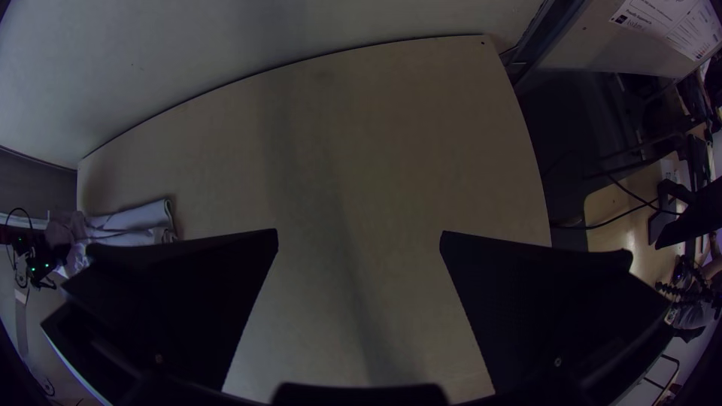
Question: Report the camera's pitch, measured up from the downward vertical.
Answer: approx. 6°

